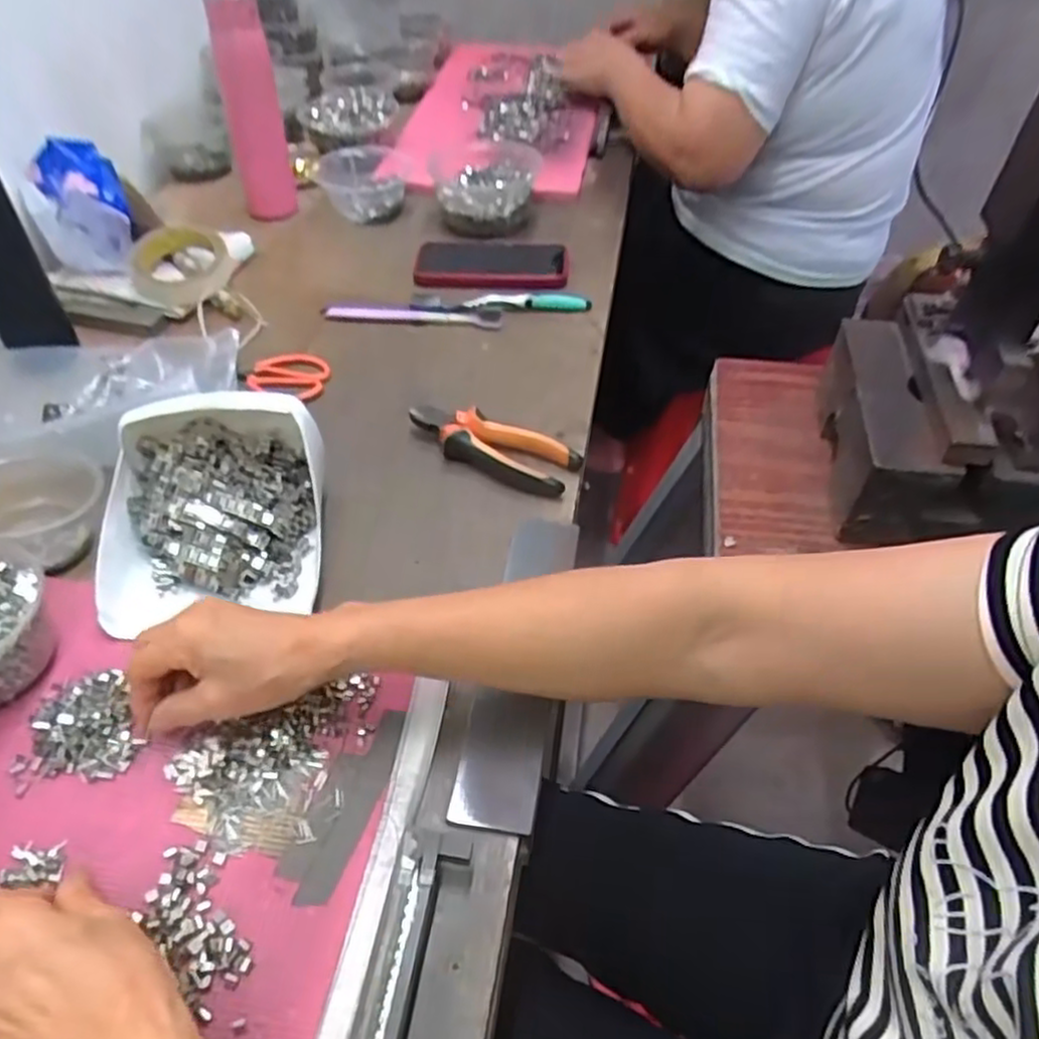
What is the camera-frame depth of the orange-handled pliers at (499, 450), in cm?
61.2
